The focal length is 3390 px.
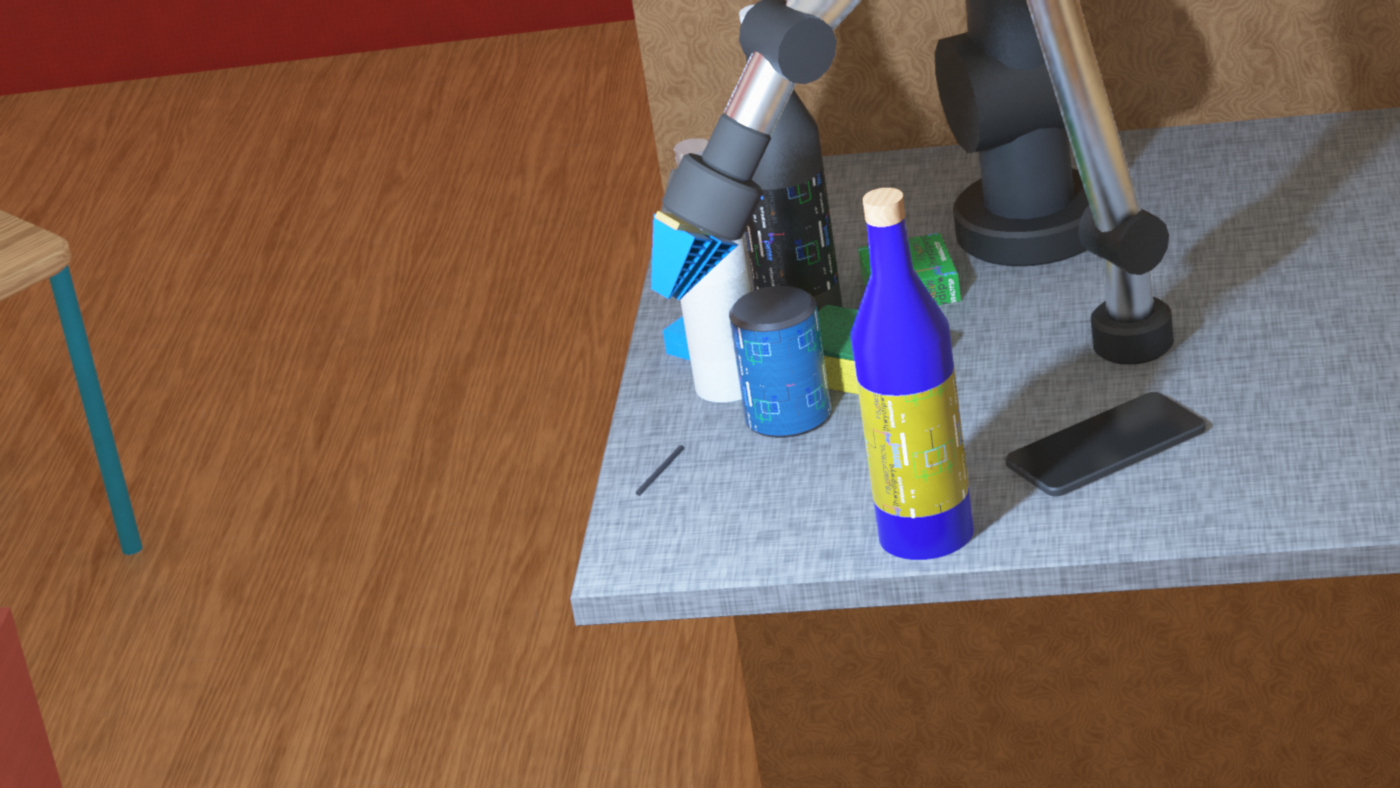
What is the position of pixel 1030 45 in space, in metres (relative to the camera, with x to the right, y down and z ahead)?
(0.290, -0.305, 2.974)

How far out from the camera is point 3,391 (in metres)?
5.007

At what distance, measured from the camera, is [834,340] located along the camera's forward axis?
2.910 metres

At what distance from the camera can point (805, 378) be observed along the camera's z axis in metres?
2.831

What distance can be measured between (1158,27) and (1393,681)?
79.3 centimetres

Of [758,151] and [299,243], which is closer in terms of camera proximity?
[758,151]

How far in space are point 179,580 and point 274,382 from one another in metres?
0.518

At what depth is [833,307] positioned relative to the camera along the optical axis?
2961 mm

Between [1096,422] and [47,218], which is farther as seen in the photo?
[47,218]

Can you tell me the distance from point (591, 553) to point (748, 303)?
0.261 metres

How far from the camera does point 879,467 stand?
8.651ft

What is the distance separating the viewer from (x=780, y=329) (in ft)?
9.193

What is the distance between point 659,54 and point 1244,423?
784mm

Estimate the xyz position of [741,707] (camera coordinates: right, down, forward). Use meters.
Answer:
(0.049, 0.373, 4.035)

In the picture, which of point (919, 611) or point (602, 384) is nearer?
point (919, 611)

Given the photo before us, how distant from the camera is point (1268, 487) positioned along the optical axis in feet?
8.805

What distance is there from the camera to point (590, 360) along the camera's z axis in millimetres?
4833
